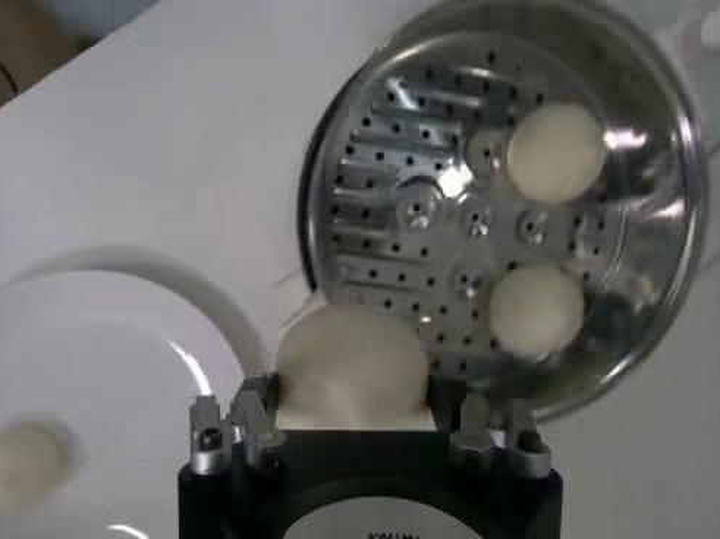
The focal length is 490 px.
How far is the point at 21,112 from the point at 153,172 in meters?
0.13

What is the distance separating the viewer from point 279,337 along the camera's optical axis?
52.2cm

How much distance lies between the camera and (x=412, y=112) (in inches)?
14.91

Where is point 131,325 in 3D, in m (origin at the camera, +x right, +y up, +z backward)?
(-0.232, -0.057, -0.477)

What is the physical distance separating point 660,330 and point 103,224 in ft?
1.62

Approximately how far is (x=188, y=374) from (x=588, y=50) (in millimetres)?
460

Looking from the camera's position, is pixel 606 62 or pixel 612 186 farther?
pixel 612 186

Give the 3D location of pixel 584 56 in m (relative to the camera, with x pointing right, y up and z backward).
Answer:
(0.171, 0.163, -0.382)

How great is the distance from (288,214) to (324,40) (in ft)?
0.60

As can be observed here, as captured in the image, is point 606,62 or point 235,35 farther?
point 235,35

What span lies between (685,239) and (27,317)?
0.57 metres

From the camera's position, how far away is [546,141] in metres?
0.37

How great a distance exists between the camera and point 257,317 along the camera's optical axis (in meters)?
0.51

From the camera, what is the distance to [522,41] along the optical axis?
388 mm

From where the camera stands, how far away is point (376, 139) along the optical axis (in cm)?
37.5

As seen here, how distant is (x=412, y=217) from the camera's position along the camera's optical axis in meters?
0.39

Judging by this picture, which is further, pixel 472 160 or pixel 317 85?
pixel 317 85

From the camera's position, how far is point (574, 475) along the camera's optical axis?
0.63m

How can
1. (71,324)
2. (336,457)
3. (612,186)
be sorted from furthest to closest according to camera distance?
1. (71,324)
2. (612,186)
3. (336,457)

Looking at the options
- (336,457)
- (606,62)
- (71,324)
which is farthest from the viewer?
(71,324)

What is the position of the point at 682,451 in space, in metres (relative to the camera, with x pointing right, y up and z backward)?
(0.425, -0.242, -0.661)

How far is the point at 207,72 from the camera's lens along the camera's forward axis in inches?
18.82

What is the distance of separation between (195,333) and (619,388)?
52.1 centimetres
